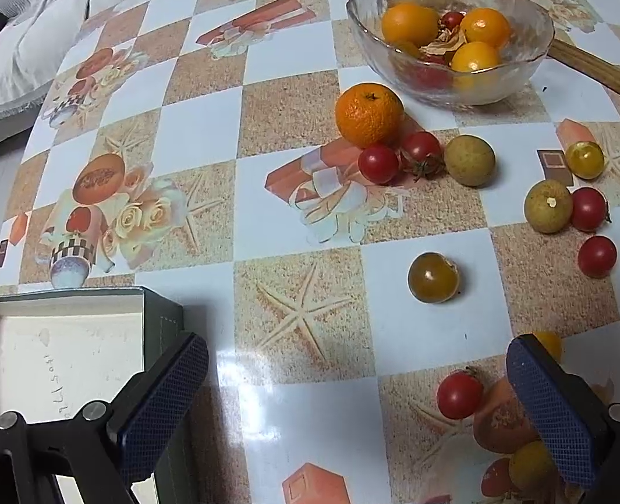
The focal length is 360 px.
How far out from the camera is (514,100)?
186 millimetres

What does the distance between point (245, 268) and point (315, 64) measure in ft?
0.485

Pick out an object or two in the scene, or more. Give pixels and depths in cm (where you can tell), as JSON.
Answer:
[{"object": "open white box", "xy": [60, 357], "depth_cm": 18.4}, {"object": "glass bowl", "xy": [448, 32]}, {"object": "red tomato", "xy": [461, 394], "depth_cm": 12.8}, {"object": "tangerine", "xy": [368, 113], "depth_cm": 16.9}]

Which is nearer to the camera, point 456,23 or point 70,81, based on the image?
point 456,23

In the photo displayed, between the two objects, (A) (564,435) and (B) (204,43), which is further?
(B) (204,43)

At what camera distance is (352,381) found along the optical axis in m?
0.155

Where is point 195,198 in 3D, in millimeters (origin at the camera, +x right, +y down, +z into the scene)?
(-68, -31, 205)

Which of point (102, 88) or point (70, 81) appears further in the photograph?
point (70, 81)

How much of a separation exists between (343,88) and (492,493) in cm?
24.4

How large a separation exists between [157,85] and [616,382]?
1.208ft

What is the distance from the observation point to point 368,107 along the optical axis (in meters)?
0.169

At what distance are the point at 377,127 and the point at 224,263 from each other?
4.17 inches

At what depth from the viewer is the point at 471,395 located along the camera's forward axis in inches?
5.01

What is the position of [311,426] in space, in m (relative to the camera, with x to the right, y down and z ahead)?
(-0.001, 0.080, 0.151)

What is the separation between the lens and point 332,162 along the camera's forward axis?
0.195 metres

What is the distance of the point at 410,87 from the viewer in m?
0.178

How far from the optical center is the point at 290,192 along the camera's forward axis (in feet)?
0.634

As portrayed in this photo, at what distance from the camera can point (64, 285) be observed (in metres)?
0.206
